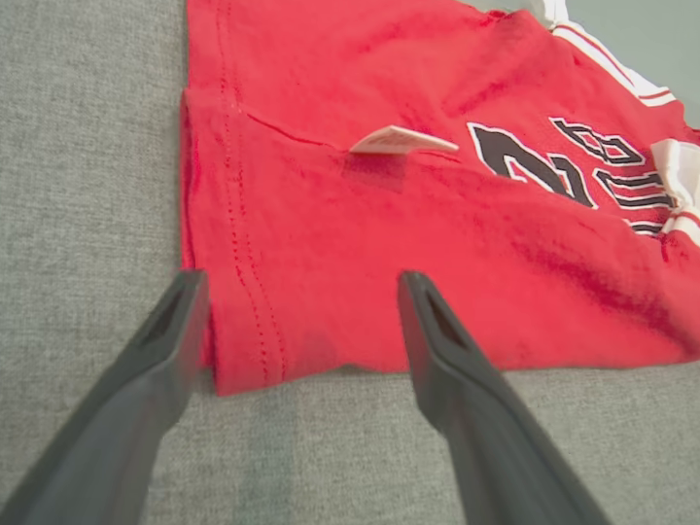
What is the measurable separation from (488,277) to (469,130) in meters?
0.079

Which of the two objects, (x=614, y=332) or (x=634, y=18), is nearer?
(x=614, y=332)

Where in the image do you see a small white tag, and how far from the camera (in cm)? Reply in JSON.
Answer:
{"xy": [401, 141], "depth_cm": 17.8}

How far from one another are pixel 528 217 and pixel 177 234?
0.146 meters

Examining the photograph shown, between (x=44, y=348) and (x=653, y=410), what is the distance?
25.2 centimetres

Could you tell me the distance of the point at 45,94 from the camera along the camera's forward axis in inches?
5.11

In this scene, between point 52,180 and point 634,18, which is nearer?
point 52,180

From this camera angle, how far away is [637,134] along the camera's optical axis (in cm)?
33.2

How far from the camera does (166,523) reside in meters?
0.109

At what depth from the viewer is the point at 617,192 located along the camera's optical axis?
28.8 cm

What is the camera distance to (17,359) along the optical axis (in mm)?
102

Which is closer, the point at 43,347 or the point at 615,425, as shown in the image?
the point at 43,347

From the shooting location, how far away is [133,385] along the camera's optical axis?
70 mm

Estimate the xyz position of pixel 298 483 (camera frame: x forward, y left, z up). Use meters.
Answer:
(0.130, 0.014, -0.061)

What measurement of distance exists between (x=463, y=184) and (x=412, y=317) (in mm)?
122

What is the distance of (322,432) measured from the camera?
0.456ft

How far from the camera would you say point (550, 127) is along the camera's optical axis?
0.926 feet

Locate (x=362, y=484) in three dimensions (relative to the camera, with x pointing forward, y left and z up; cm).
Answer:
(14.0, -0.3, -6.5)
